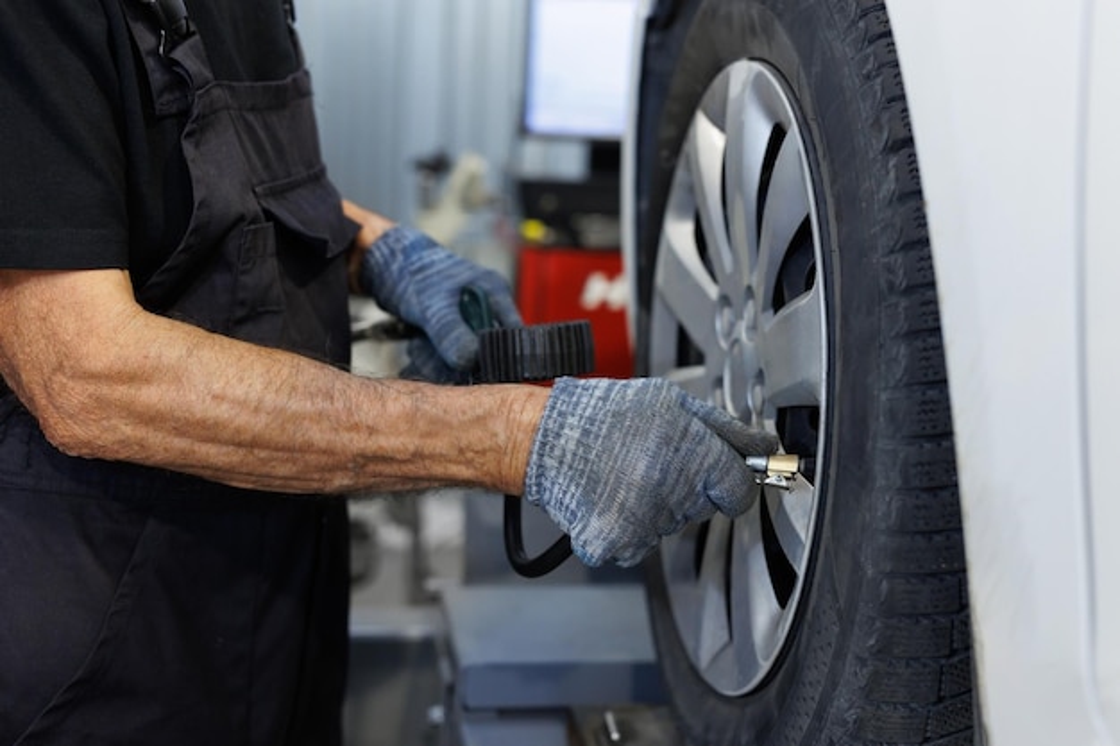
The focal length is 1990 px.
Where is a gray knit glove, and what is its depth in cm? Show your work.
Pixel: (637, 464)
Edges: (528, 471), (773, 451)
Apparent span = √((773 - 528)² + (471 - 451)²) = 246 px
Physical span ≈ 14.8 cm
Depth = focal length × physical span / apparent span = 1990 × 14.8 / 246 = 119.7 cm
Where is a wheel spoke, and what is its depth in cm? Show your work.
Pixel: (745, 169)
Edges: (739, 290), (745, 63)
Apparent span = √((745 - 739)² + (290 - 63)²) = 227 px
Physical span ≈ 14.7 cm
Depth = focal length × physical span / apparent span = 1990 × 14.7 / 227 = 128.9 cm
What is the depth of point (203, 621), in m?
1.394
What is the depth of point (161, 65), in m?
1.274
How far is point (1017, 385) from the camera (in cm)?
100.0
